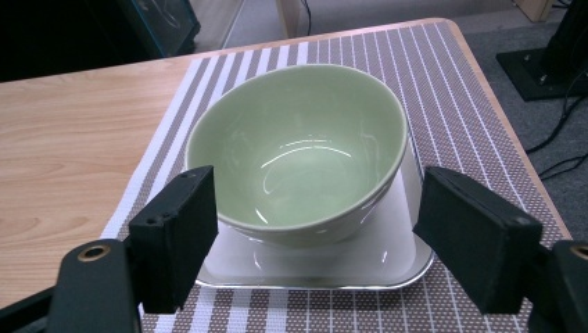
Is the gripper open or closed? The gripper is open.
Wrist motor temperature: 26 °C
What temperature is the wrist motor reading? The wrist motor is reading 26 °C.
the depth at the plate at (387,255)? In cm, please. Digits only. 18
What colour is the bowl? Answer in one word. Green
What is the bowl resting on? The bowl is resting on a white tray.
